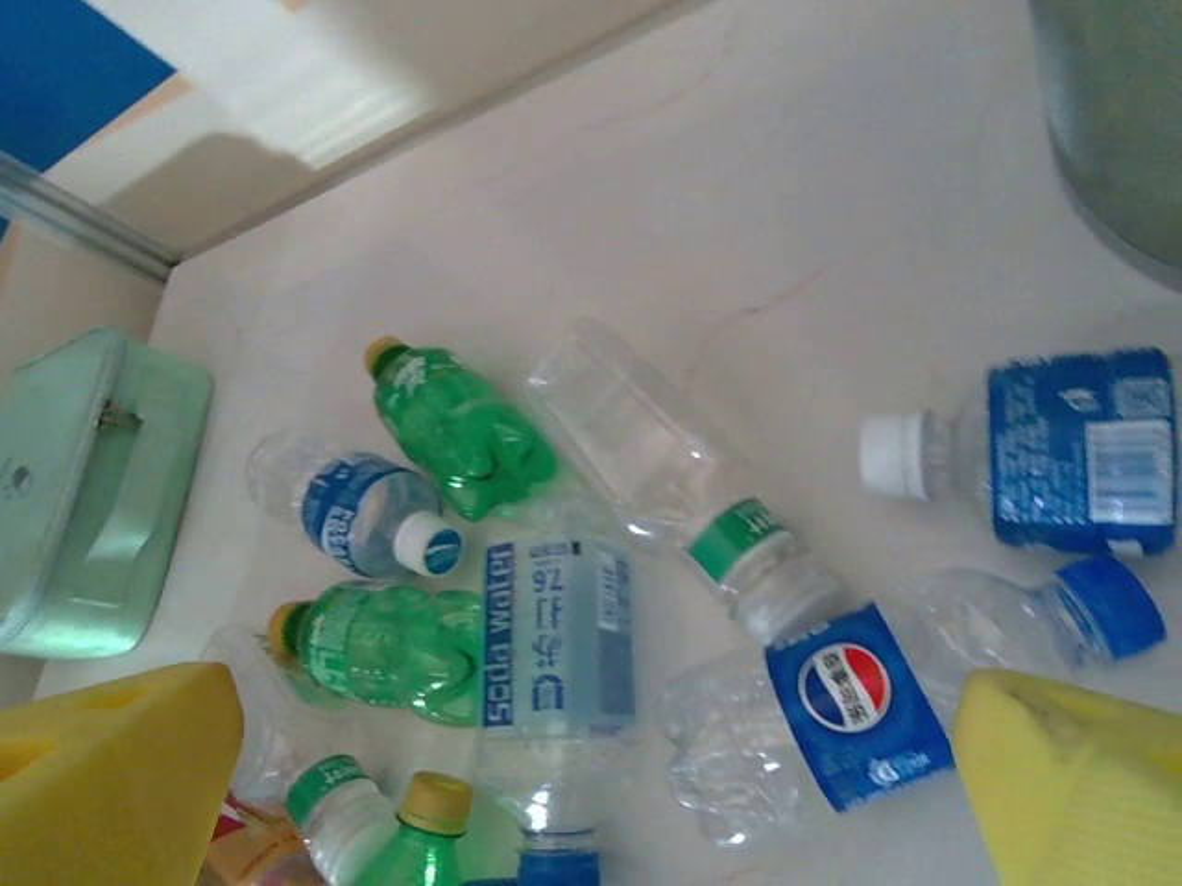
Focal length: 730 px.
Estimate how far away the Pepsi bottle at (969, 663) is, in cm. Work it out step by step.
Real size ≈ 15.6 cm
Edges: (669, 783), (1146, 594)
Size in the image = √((1146 − 669)² + (783 − 594)²) = 513 px
Depth = focal length × real size / size in the image = 730 × 15.6 / 513 = 22.2 cm
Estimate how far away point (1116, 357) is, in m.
0.215
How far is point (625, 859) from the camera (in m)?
0.299
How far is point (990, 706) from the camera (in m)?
0.087
